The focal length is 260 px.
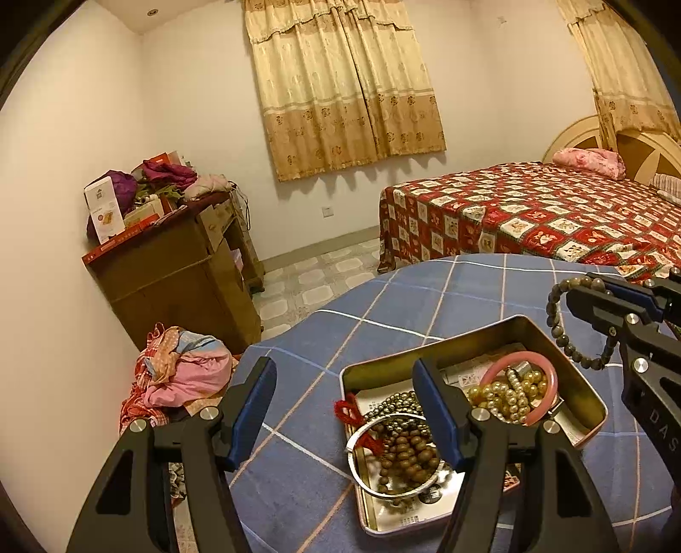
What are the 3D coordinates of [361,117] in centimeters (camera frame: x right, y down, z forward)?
(14.3, -138.3, 172.5)

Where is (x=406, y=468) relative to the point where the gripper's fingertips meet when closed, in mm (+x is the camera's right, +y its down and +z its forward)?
(42, 81, 11)

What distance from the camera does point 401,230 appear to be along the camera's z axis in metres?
1.256

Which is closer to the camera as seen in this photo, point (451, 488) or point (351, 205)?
point (451, 488)

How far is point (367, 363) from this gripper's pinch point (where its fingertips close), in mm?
103

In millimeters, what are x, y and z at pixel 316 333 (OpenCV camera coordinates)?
(-36, 52, 339)

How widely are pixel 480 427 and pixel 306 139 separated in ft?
6.870

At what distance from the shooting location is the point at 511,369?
0.191 metres

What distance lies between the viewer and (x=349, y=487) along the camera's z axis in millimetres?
166

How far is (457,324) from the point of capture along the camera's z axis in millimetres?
303

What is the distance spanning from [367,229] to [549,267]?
6.615 feet

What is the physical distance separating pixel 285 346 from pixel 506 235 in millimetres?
575

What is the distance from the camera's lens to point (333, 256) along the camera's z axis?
2175mm

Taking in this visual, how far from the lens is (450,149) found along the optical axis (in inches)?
80.95

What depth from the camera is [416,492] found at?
131mm

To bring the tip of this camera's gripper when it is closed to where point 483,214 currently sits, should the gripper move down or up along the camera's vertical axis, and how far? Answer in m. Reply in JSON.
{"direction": "up", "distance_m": 0.263}

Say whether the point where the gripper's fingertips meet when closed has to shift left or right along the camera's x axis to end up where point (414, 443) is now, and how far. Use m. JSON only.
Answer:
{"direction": "right", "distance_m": 0.050}

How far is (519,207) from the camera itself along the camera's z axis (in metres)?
0.613

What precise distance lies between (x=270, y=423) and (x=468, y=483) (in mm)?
224

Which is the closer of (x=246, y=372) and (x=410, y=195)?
(x=246, y=372)

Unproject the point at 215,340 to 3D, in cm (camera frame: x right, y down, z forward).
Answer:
(-54.2, 19.8, 100.4)

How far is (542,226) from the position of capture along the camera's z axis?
49.0 centimetres

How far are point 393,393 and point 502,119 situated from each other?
10.065 ft

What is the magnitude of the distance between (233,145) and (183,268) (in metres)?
1.316

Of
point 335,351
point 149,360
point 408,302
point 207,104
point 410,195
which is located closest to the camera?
point 335,351

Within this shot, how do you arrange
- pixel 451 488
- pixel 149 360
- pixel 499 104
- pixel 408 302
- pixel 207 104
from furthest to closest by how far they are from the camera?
1. pixel 499 104
2. pixel 207 104
3. pixel 149 360
4. pixel 408 302
5. pixel 451 488
